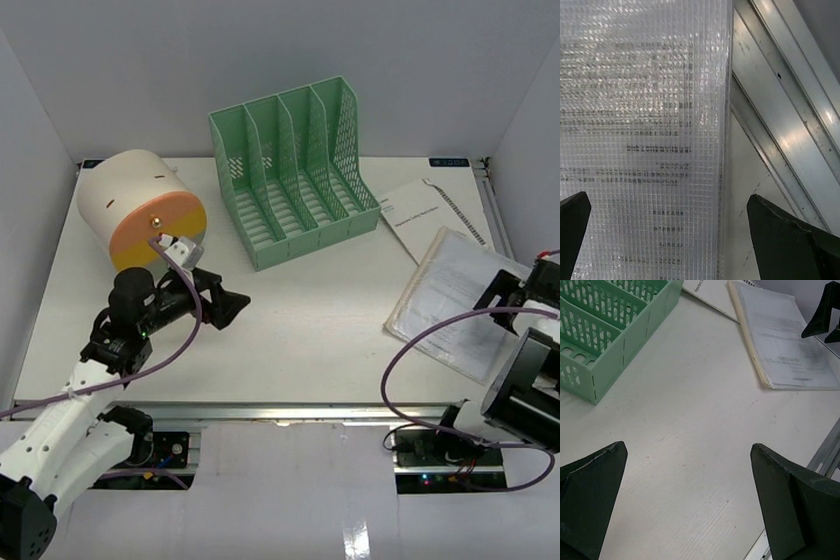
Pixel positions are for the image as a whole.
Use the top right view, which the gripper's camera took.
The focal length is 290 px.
Quick one: lateral offset from the jaws to the side rail at <797, 136>?
Options: right by 7.4 centimeters | left by 7.4 centimeters
Answer: right by 7.4 centimeters
depth of the side rail at <797, 136>
Options: 16.7 centimeters | 46.7 centimeters | 27.9 centimeters
Answer: 16.7 centimeters
